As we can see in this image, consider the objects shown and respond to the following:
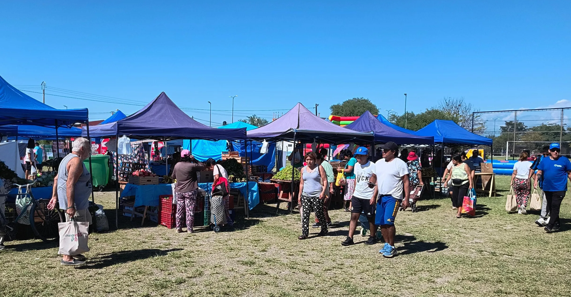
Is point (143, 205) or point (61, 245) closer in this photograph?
point (61, 245)

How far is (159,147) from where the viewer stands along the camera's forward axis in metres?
24.3

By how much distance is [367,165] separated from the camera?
7.49 metres

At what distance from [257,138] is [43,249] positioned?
21.8 feet

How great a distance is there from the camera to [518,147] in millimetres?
27996

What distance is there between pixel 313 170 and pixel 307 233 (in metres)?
1.16

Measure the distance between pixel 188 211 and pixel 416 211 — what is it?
6.37 metres

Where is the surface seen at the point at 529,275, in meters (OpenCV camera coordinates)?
(3.20, 1.67, 5.73)

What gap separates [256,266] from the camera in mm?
6091

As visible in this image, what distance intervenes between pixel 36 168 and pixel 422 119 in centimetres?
5219

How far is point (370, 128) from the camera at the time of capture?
14647 mm

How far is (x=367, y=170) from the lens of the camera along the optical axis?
725cm

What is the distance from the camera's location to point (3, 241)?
6.78 m

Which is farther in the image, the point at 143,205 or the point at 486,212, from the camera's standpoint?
the point at 486,212

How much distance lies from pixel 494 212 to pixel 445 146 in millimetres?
6754

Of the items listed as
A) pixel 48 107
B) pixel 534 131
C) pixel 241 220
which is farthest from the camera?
pixel 534 131

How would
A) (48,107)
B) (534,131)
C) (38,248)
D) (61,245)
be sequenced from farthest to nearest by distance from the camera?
1. (534,131)
2. (48,107)
3. (38,248)
4. (61,245)

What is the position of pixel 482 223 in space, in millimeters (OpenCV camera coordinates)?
(4467, 1700, 9929)

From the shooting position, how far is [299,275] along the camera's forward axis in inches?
223

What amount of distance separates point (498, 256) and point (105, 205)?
9.18m

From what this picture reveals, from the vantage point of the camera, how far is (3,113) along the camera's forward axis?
7255 millimetres

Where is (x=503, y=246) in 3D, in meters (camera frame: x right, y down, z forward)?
(3.78, 1.69, 7.56)

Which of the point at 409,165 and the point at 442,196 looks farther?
the point at 442,196
